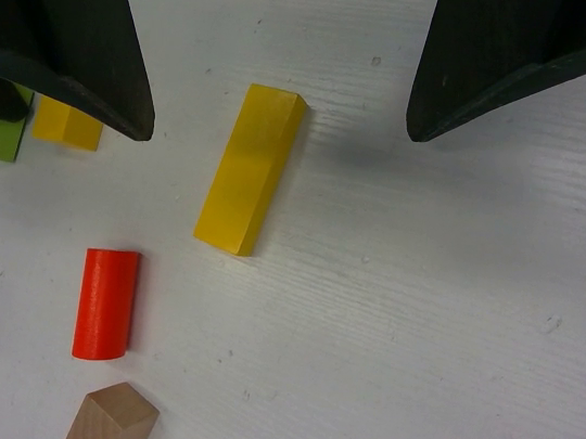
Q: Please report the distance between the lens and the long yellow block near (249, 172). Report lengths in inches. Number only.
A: 7.3
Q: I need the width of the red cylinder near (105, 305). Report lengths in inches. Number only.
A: 1.0
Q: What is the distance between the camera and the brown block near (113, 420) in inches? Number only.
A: 7.0
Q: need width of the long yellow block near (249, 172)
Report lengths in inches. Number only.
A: 1.1
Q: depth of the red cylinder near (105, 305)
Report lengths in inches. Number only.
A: 7.9
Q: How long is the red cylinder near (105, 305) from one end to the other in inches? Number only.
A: 2.0
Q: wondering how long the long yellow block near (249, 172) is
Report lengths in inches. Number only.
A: 3.0
